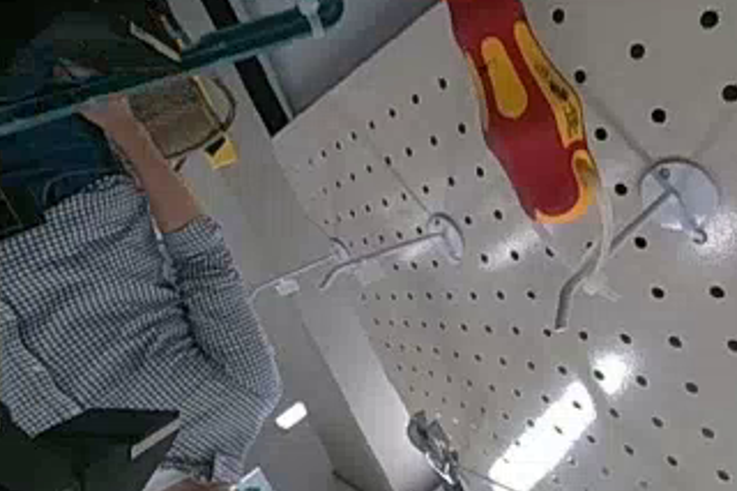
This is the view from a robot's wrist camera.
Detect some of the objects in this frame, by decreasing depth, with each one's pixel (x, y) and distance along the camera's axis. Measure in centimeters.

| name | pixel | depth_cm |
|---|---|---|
| metal pegboard hook | [441, 229] | 36.1 |
| metal pegboard hook | [678, 194] | 22.0 |

